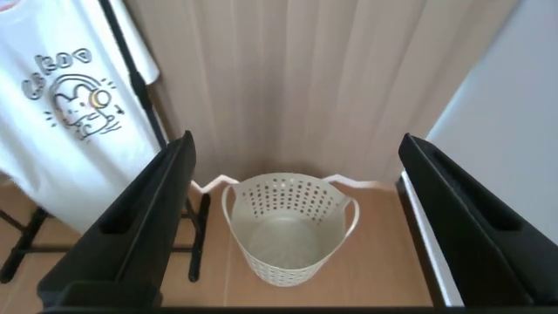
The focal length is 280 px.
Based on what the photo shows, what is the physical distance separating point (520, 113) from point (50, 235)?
5.776 feet

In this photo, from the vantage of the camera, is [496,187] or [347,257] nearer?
[496,187]

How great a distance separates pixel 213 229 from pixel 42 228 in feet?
2.445

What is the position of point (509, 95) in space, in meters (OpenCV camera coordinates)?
(0.672, -0.179, 0.794)

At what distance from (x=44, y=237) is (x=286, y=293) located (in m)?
1.053

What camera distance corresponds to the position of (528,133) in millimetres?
737

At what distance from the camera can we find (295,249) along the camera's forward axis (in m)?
1.193

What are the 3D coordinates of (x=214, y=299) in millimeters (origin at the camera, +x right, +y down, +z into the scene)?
(-229, 538, 1065)

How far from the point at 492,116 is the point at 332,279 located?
2.624ft

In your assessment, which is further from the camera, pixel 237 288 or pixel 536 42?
pixel 237 288

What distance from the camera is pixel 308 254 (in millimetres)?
1181

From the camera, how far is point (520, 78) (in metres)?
0.760

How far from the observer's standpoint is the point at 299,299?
3.515ft

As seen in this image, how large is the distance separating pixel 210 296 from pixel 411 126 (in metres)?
1.027

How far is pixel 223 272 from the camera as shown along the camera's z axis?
1.129 metres

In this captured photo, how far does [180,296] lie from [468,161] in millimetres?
1152

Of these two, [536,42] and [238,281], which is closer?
[536,42]

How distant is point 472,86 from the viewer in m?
0.931

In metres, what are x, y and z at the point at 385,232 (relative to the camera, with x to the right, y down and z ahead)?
(0.493, 0.333, 1.252)

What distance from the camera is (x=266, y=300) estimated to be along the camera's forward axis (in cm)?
106.8

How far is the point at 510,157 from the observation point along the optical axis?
0.792m
